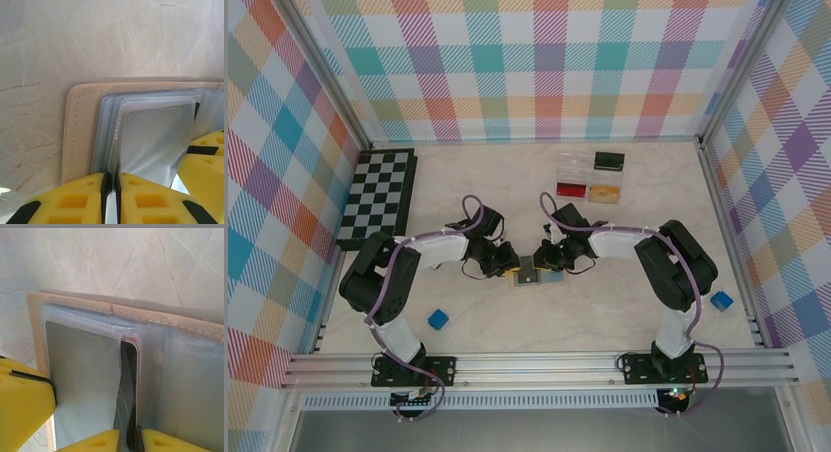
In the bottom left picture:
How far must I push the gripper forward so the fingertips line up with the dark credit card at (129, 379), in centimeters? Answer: Roughly 1.1 centimeters.
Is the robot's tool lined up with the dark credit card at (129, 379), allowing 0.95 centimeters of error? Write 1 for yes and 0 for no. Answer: 0
